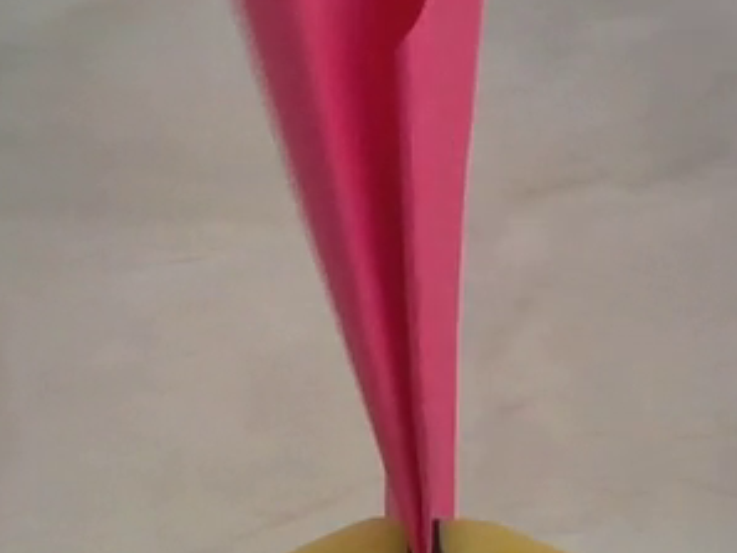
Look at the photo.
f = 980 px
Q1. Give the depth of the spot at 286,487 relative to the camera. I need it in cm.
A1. approx. 29 centimeters

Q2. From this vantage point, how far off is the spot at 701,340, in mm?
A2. approx. 410 millimeters

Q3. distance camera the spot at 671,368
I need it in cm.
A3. approx. 40 centimeters

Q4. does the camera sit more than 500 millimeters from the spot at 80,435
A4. nope

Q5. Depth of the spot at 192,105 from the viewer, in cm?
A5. approx. 30 centimeters

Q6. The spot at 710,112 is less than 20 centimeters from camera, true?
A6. nope

